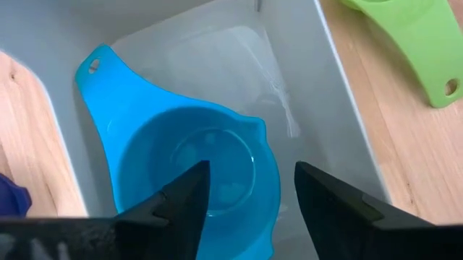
The teal measuring cup near 228,163 is how far from the camera in meters?
0.160

State whether the teal measuring cup near 228,163 appears left or right of the gripper.
left

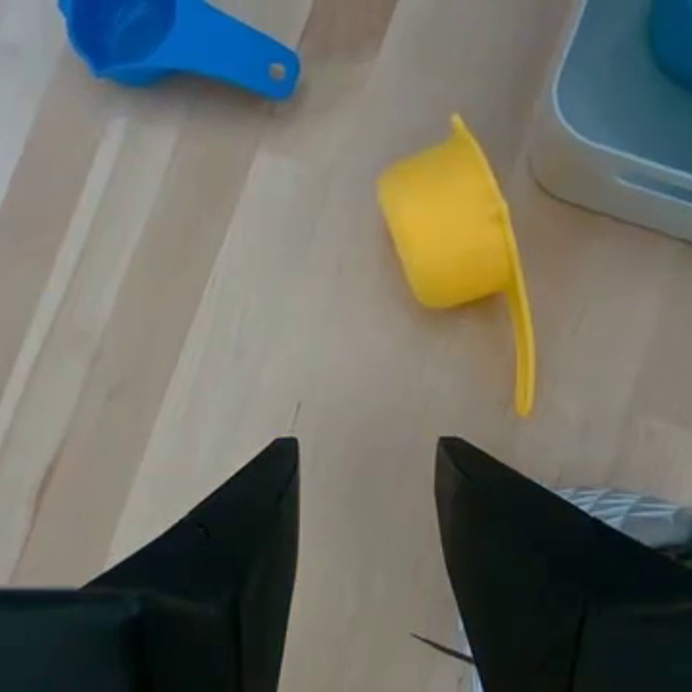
The yellow cup near 456,241 is how far from the camera in meters?
0.280

State whether the yellow cup near 456,241 appears left or right of the gripper.
right

